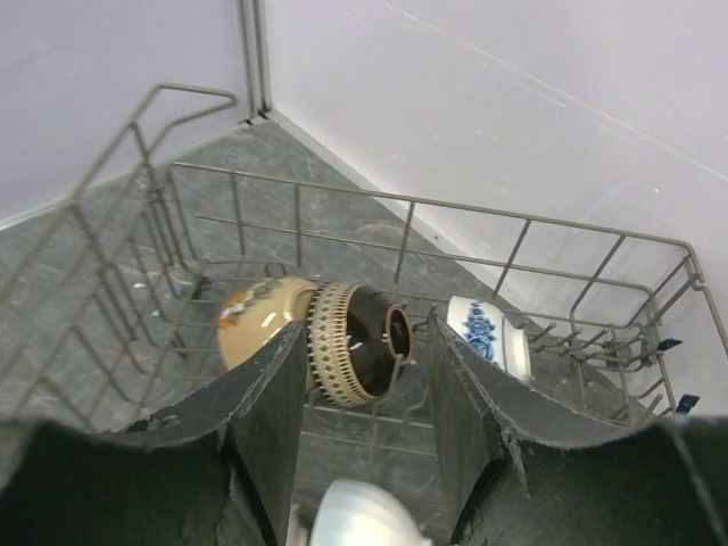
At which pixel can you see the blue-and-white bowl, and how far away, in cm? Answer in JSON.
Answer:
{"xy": [486, 333], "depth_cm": 40.1}

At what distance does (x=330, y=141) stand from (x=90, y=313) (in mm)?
418

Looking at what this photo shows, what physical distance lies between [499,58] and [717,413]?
42.8 centimetres

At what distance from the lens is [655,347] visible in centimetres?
45.5

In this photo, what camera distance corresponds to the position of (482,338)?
39.7 centimetres

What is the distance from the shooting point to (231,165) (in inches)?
28.33

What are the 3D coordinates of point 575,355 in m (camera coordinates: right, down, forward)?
(0.233, 0.091, 0.538)

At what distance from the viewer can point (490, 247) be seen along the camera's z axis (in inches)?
24.74

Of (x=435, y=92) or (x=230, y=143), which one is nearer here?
(x=435, y=92)

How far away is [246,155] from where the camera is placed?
0.738m

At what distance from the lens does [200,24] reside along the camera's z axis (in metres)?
0.710

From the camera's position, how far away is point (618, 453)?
39mm

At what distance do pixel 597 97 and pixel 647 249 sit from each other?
15.7 centimetres

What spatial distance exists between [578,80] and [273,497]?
18.23 inches

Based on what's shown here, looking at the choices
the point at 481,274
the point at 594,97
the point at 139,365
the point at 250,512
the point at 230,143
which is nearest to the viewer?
the point at 250,512

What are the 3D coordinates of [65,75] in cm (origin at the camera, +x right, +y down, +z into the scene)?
(-38.0, -25.2, 62.8)

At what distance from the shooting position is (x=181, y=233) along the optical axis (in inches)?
24.59

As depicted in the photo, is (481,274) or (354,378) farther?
(481,274)
